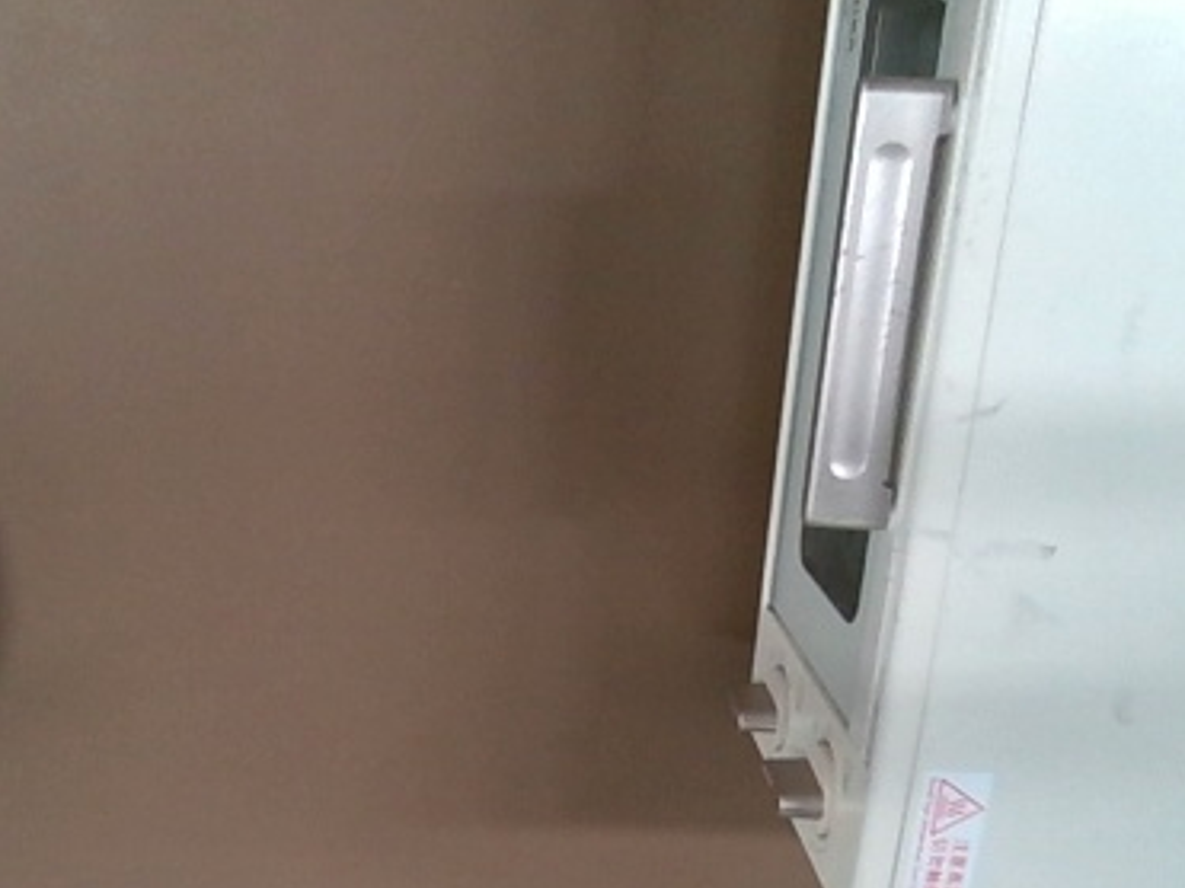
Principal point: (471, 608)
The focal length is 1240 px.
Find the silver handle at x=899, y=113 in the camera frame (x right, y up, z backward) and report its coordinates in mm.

(123, 142, -352)

